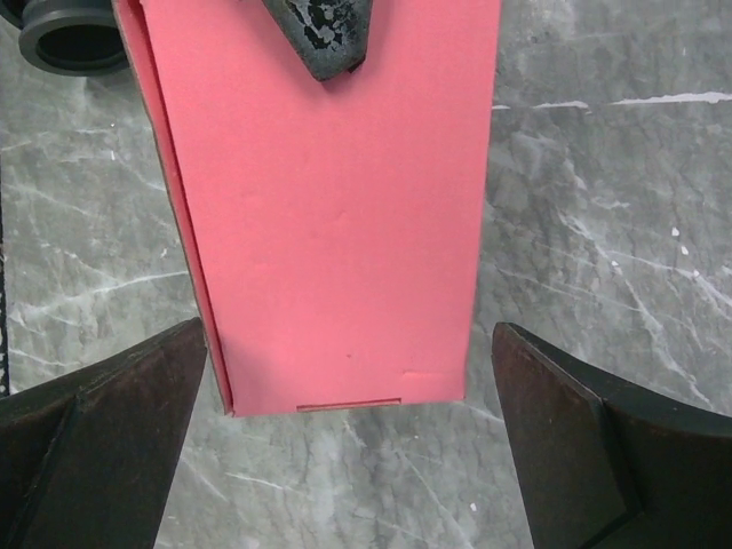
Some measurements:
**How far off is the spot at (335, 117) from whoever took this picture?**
The camera is 11.9 centimetres from the spot at (335, 117).

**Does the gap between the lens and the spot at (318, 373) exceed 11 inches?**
No

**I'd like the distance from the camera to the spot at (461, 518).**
Around 26.4 centimetres.

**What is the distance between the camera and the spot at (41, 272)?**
It's 27.0 centimetres away.

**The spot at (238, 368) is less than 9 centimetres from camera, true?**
No

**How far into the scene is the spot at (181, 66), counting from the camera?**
It's 11.1 centimetres away.

